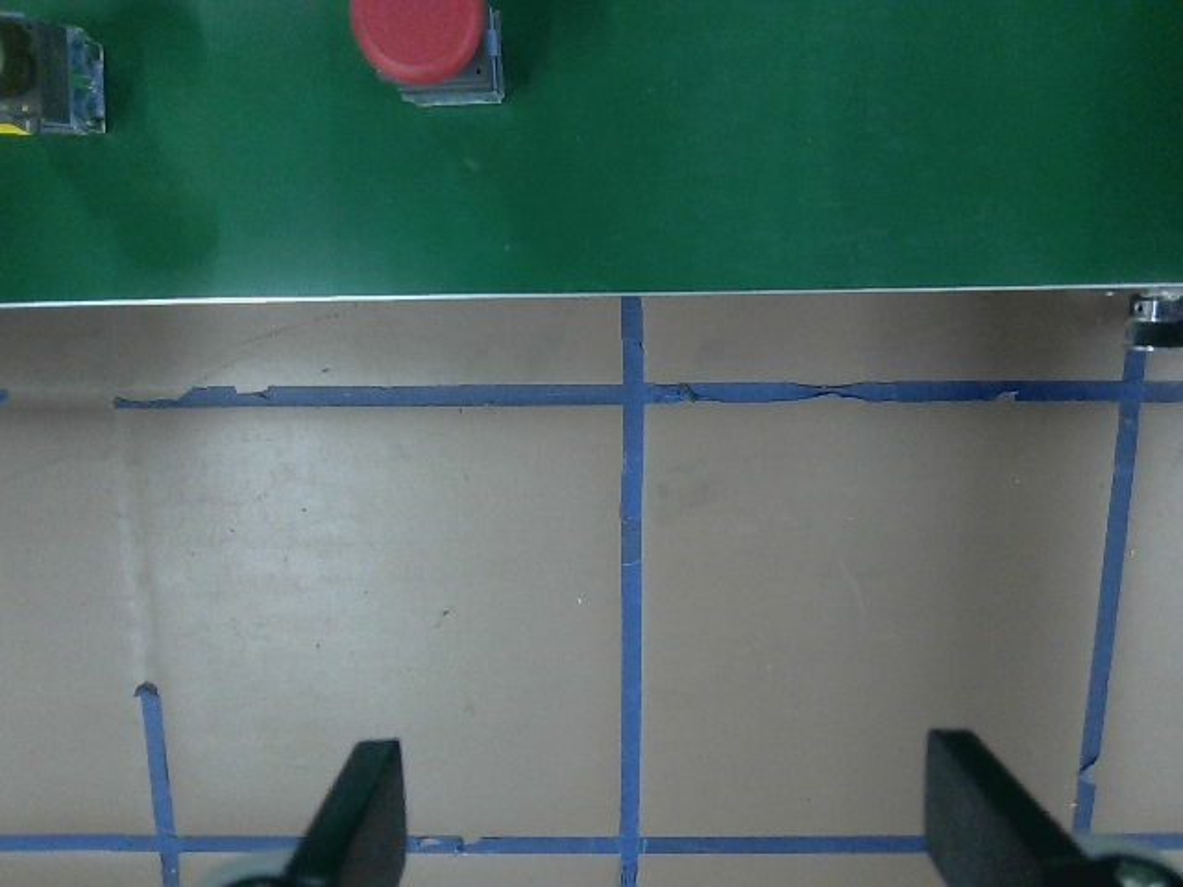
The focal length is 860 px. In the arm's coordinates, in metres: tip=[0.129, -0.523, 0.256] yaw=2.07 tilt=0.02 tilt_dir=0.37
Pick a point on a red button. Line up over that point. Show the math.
Red button: at (420, 41)
Spot straight below the gripper: (625, 501)
Offset right in the image ≈ -0.063 m
Offset up in the image ≈ 0.170 m
Image right, in the arm's axes = (cos(yaw), sin(yaw)) = (cos(2.07), sin(2.07)) = (-0.479, 0.878)
Image up, in the arm's axes = (-sin(yaw), cos(yaw)) = (-0.878, -0.479)
Move = offset right · image right + offset up · image up = -0.063 · (-0.479, 0.878) + 0.170 · (-0.878, -0.479) = (-0.119, -0.137) m
Target = tip + move = (0.129, -0.523) + (-0.119, -0.137) = (0.010, -0.660) m
Length of the move = √((-0.119)² + (-0.137)²) = 0.181 m
Lined up already (within 0.02 m)? 0.181 ≥ 0.02, so no
